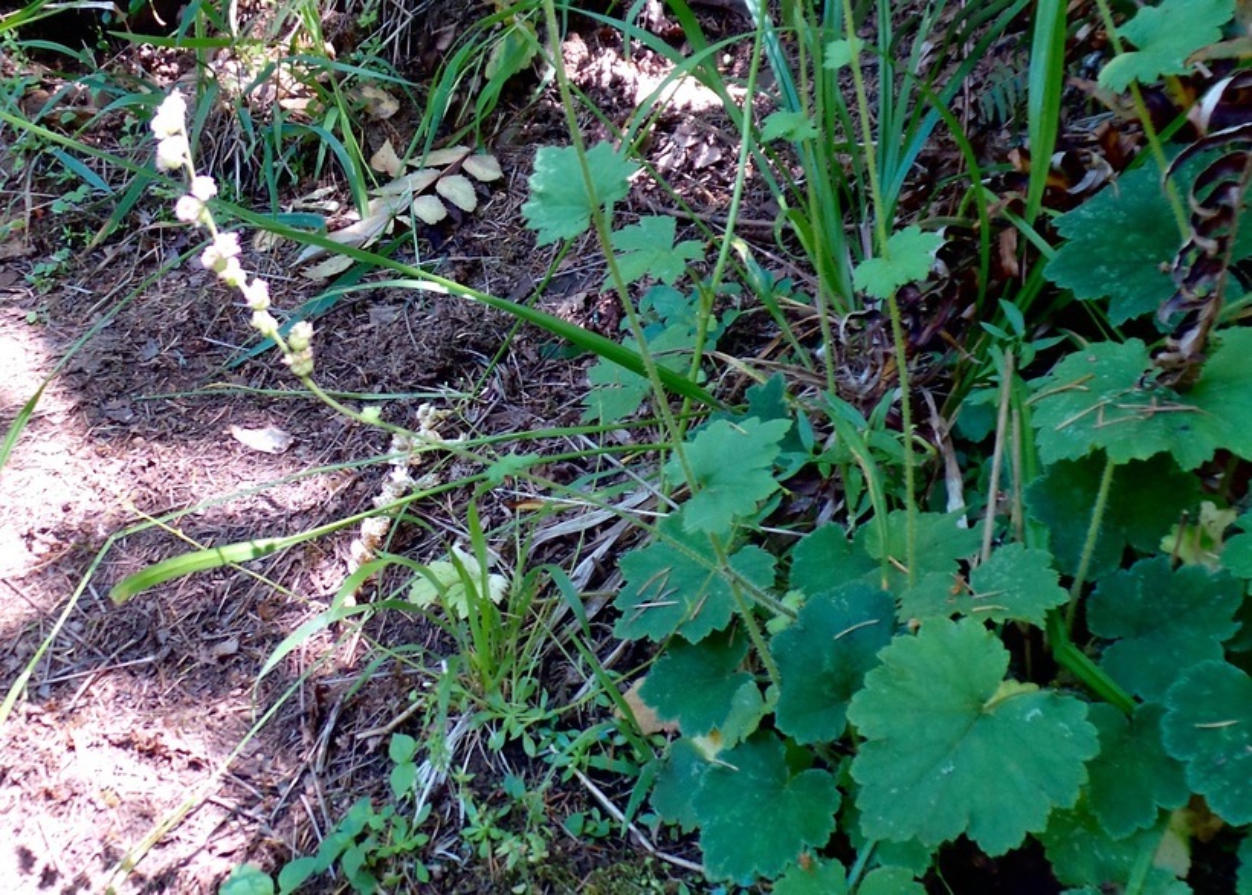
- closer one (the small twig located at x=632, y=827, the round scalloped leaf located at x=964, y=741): round scalloped leaf
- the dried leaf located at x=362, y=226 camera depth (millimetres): 726
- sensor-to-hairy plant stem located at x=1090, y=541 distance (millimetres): 427
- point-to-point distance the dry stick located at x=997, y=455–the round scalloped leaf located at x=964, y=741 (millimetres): 119
